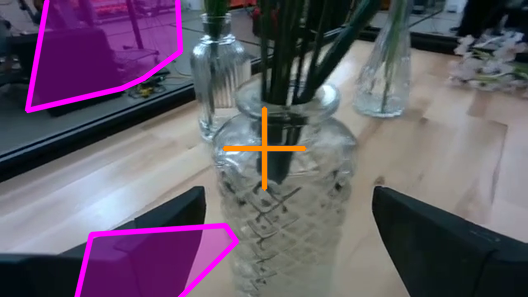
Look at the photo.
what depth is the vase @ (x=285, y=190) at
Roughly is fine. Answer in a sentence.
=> It's about 10 cm away.
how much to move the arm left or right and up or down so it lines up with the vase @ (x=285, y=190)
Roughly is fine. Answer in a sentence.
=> That's 0 cm left and 1 cm up.
